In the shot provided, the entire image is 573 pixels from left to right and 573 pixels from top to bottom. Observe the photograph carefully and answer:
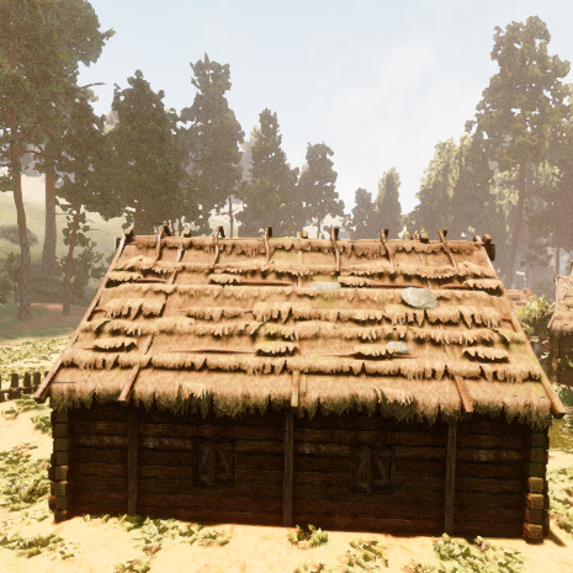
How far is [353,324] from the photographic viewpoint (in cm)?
1102

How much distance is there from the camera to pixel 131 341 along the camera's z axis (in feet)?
34.4

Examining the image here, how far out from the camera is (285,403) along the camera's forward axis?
936 cm

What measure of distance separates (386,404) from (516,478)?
3831 millimetres

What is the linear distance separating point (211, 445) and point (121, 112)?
184 feet

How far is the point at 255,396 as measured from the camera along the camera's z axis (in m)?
9.39

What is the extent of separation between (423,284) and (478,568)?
7.40 meters

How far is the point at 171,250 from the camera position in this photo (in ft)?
44.5

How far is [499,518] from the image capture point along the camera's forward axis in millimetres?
9334

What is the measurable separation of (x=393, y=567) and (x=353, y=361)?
4532 millimetres

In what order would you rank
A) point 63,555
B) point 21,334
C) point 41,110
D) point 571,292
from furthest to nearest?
point 41,110
point 21,334
point 571,292
point 63,555

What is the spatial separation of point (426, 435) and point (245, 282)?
669 cm

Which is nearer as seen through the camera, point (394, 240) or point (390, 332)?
point (390, 332)

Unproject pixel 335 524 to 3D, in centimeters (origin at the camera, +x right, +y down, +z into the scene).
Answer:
(125, 603, 955)

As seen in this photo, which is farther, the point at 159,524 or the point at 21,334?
the point at 21,334

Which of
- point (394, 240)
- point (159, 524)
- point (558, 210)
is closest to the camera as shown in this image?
point (159, 524)

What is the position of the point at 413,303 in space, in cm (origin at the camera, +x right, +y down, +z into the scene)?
(361, 52, 1114)

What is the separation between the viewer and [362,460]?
957 cm

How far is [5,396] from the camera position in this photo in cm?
1664

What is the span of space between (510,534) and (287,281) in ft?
29.3

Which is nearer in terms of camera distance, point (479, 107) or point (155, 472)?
point (155, 472)

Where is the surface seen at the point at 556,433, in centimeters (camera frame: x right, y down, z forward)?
(1329, 725, 1877)

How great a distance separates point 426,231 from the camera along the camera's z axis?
7534 cm
